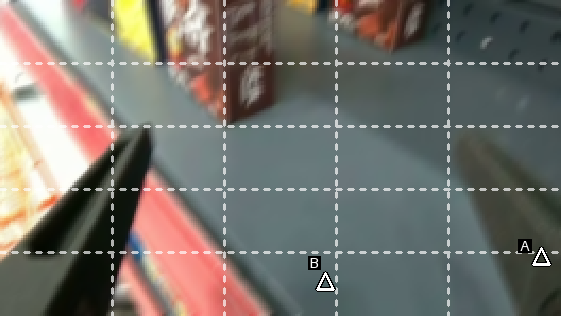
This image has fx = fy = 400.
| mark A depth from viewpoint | 84 millimeters |
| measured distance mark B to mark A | 137 millimeters |
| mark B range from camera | 210 millimeters |
